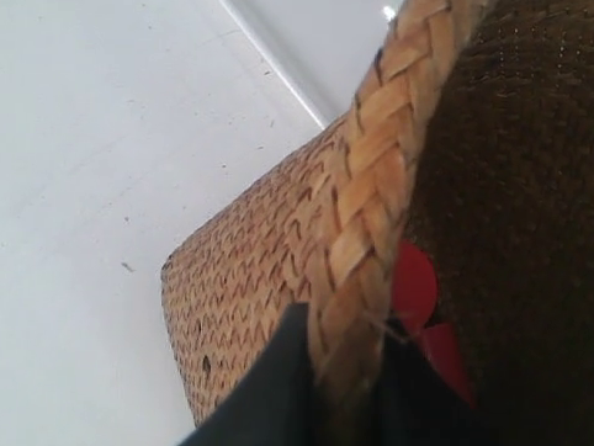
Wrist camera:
farthest of the surface at (317, 22) and the surface at (85, 270) = The surface at (317, 22)
farthest of the surface at (282, 441) and the surface at (307, 58) = The surface at (307, 58)
farthest of the surface at (566, 165) and the surface at (356, 349) = The surface at (566, 165)
